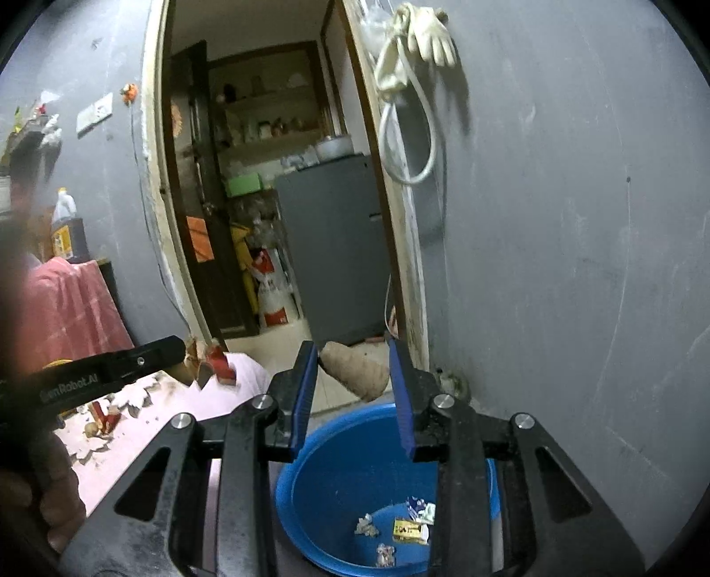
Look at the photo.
Operator: From this vantage point, how far off is the spot at (375, 421), in mm? Digits only.
Robot: 370
Operator: So how much further back is the spot at (384, 141) than the spot at (134, 399), then, in mm? Digits only.
Robot: 316
Operator: What's the z-distance of the spot at (140, 162) from the camera, in mm? Digits only.
Robot: 574
Operator: Straight-line distance, the spot at (134, 399) to the spot at (322, 73), in mm? Digits only.
Robot: 2199
Operator: How much farther into the scene does the spot at (322, 73) lie than the spot at (213, 146), in mm? Digits only.
Robot: 277
Operator: What's the distance from my viewpoint to the spot at (469, 416), in mm? Digits only.
Robot: 68
